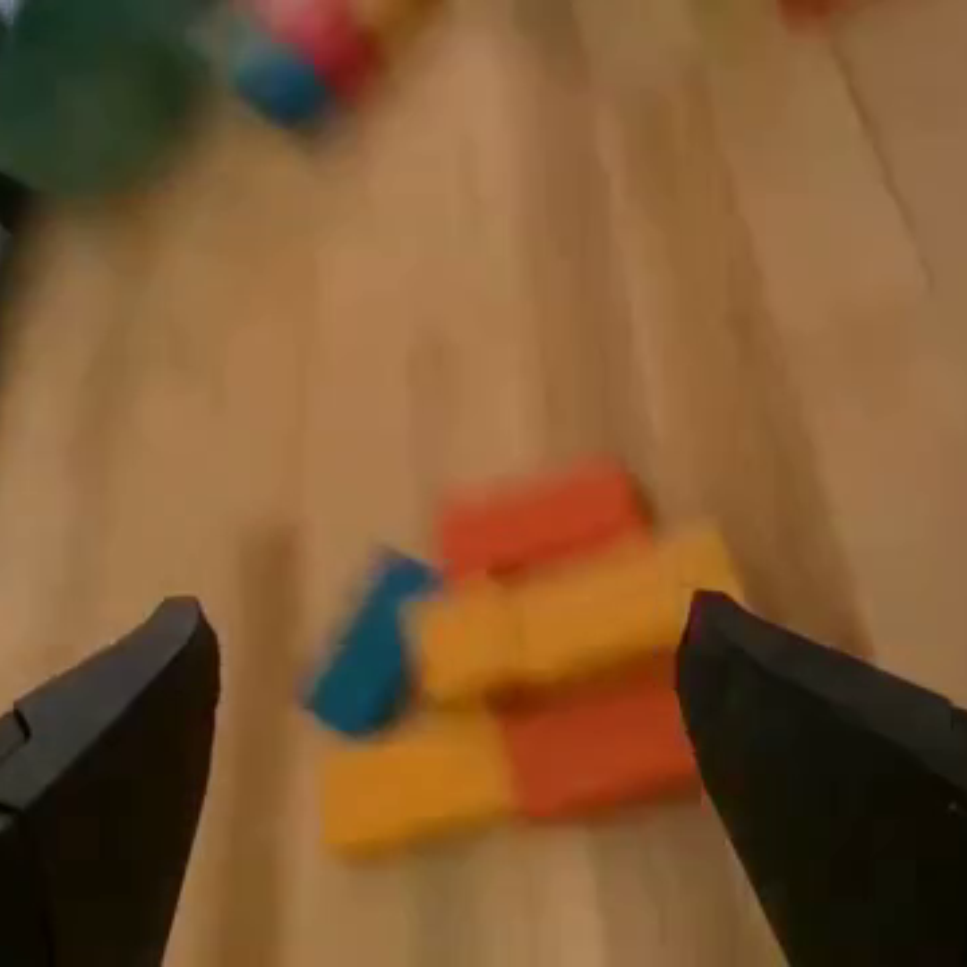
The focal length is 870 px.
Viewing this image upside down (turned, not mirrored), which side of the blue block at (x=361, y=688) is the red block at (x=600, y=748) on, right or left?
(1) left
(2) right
1
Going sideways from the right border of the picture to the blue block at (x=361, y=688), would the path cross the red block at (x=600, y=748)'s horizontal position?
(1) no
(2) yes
2
